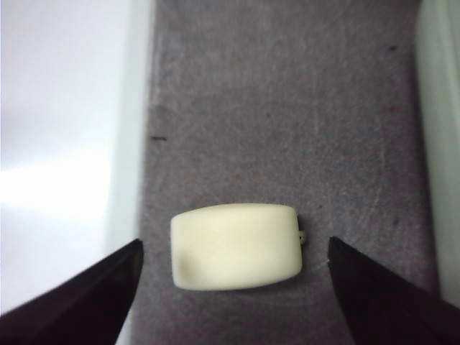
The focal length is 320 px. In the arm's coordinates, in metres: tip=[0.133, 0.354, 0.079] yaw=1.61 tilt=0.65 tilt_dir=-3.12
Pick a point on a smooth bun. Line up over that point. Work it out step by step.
Smooth bun: at (236, 245)
Going straight down, the gripper lands at: (237, 250)
Offset right in the image ≈ -0.001 m
Offset up in the image ≈ 0.002 m
Image right, in the arm's axes = (cos(yaw), sin(yaw)) = (cos(1.61), sin(1.61)) = (-0.039, 0.999)
Image up, in the arm's axes = (-sin(yaw), cos(yaw)) = (-0.999, -0.039)
Move = offset right * image right + offset up * image up = -0.001 * (-0.039, 0.999) + 0.002 * (-0.999, -0.039) = (-0.002, -0.001) m
Goal = tip + move = (0.133, 0.354) + (-0.002, -0.001) = (0.131, 0.353) m
Length of the move = sqrt((-0.002)^2 + (-0.001)^2) = 0.002 m
Lined up already (within 0.02 m)? 0.002 < 0.02, so yes
